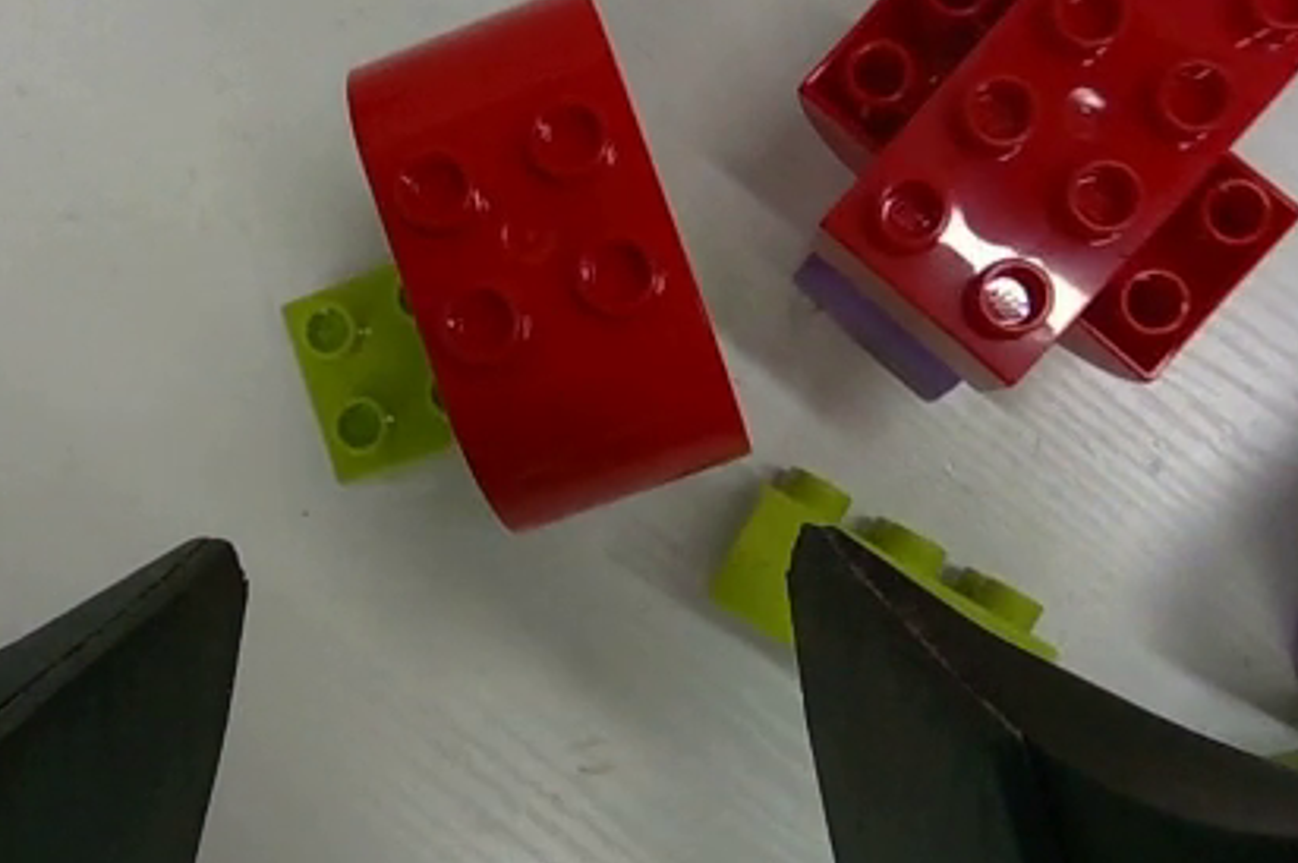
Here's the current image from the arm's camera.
What vertical direction in the picture is the red lego near 499,137 from the yellow-green lego near 357,351, up or down?

up

Is the red lego near 499,137 too wide for the robot's fingers, which open to 73 mm? Return a boolean.

false

